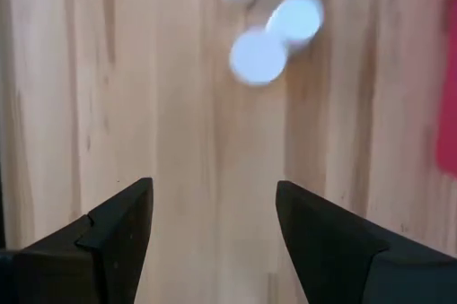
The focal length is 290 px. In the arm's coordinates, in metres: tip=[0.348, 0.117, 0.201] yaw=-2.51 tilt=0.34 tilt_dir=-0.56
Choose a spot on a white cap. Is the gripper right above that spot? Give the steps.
White cap: at (258, 56)
Going straight down, the gripper lands at: (229, 157)
Offset right in the image ≈ 0.025 m
Offset up in the image ≈ 0.087 m
Image right, in the arm's axes = (cos(yaw), sin(yaw)) = (cos(-2.51), sin(-2.51)) = (-0.807, -0.590)
Image up, in the arm's axes = (-sin(yaw), cos(yaw)) = (0.590, -0.807)
Move = offset right · image right + offset up · image up = 0.025 · (-0.807, -0.590) + 0.087 · (0.590, -0.807) = (0.031, -0.085) m
Goal = tip + move = (0.348, 0.117) + (0.031, -0.085) = (0.379, 0.032) m
Length of the move = √(0.031² + (-0.085)²) = 0.090 m
Lined up (within 0.02 m)? 0.090 ≥ 0.02, so no
